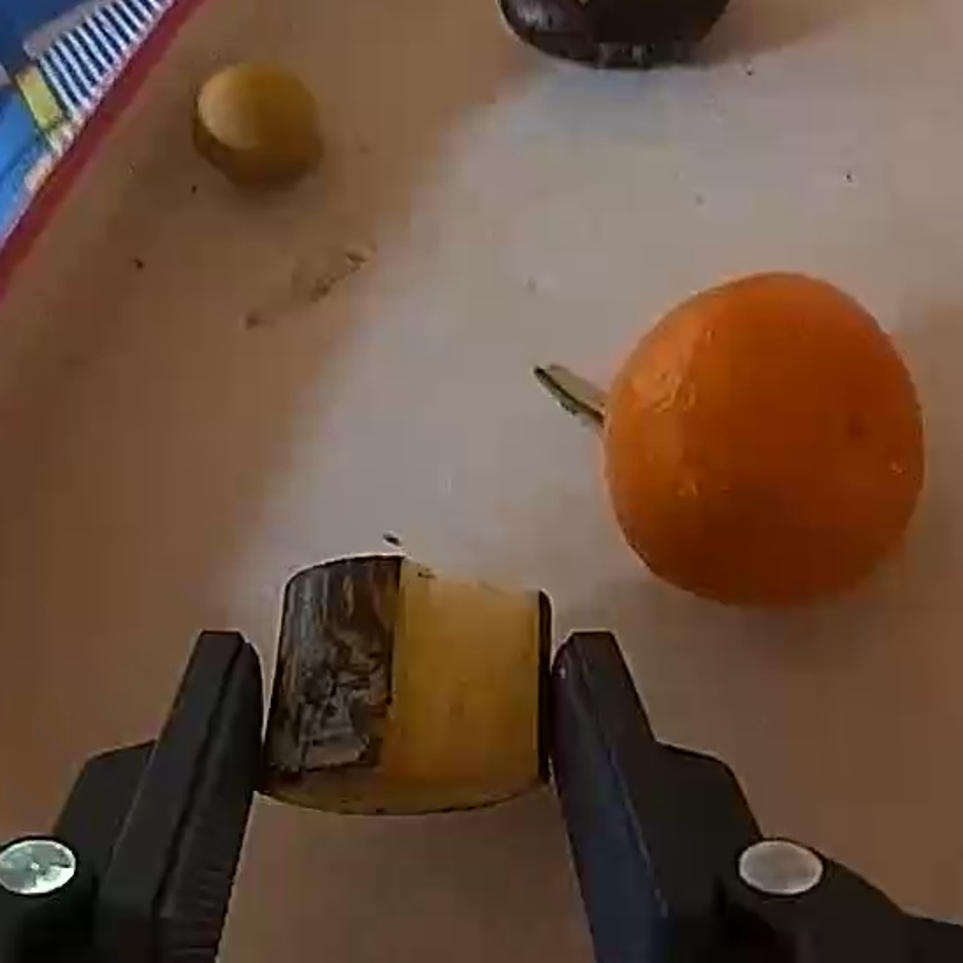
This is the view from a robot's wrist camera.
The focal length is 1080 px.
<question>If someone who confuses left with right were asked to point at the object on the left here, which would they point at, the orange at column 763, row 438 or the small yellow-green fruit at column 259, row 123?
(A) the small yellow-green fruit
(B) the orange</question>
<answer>(B) the orange</answer>
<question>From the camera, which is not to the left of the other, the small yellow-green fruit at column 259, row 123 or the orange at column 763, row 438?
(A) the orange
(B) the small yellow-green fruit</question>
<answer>(A) the orange</answer>
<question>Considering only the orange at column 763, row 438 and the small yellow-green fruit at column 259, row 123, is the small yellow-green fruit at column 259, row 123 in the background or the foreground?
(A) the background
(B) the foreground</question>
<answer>(A) the background</answer>
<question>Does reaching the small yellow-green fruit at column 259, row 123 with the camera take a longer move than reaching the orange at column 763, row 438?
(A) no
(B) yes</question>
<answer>(B) yes</answer>
